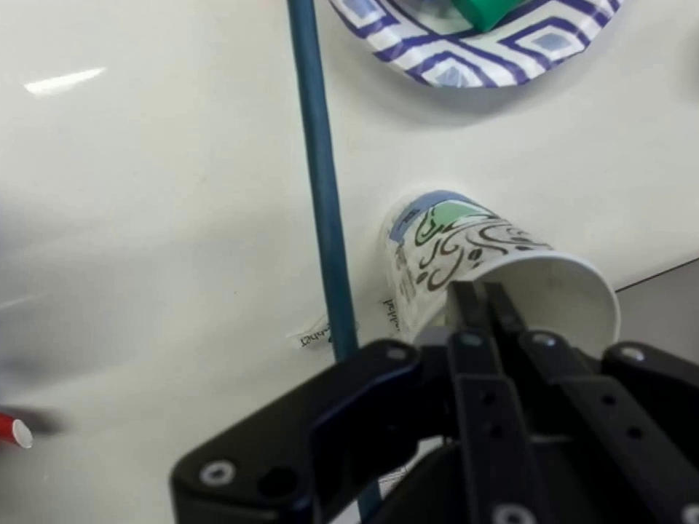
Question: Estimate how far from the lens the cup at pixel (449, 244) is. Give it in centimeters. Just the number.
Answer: 22.1

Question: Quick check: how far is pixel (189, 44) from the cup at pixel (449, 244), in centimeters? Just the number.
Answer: 14.4

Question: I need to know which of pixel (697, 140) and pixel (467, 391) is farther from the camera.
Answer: pixel (697, 140)

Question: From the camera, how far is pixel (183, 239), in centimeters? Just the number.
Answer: 28.0

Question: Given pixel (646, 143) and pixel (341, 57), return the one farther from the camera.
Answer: pixel (646, 143)

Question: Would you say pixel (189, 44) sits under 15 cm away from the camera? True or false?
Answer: False

